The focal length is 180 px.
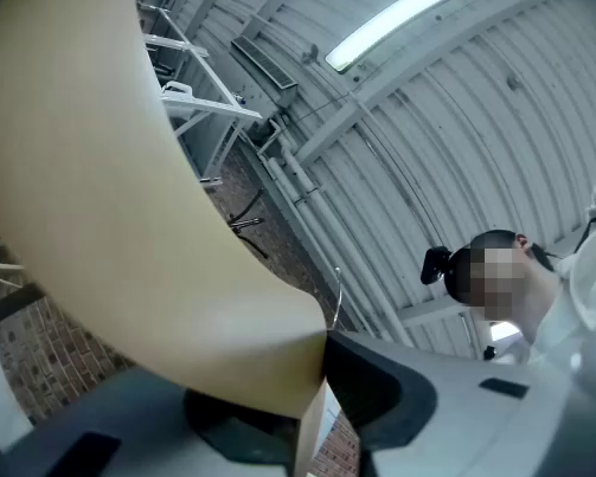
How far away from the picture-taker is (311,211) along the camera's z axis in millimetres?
1548

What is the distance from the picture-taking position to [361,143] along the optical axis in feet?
4.79

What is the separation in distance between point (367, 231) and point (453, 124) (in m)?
1.21

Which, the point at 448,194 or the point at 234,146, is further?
the point at 234,146

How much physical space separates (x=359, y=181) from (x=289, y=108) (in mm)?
1115

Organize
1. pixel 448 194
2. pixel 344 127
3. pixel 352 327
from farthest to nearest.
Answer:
pixel 352 327 > pixel 344 127 > pixel 448 194

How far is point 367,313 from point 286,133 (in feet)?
6.24

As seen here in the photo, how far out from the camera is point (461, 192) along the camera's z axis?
43.95 inches

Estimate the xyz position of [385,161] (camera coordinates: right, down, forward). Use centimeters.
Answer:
(76.4, -68.3, 139.8)

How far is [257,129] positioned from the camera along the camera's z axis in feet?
5.37

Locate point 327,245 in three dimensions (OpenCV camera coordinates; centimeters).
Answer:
(25.8, 6.2, 153.7)

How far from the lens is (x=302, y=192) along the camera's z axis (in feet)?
5.22

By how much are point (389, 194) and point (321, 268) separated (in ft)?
3.08

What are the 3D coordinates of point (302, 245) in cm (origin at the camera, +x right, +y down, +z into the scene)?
(4.6, 6.9, 173.0)

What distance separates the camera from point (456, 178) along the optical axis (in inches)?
43.67

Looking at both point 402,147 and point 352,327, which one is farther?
point 352,327

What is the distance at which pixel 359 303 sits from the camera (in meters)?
1.58

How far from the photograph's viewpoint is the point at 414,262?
1.50 meters

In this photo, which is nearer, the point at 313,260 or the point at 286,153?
the point at 286,153

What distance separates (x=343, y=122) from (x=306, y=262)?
1.28 m

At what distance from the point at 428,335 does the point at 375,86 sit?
245.6 cm

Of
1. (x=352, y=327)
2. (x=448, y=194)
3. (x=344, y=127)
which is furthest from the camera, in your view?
(x=352, y=327)

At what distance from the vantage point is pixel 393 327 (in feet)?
4.67
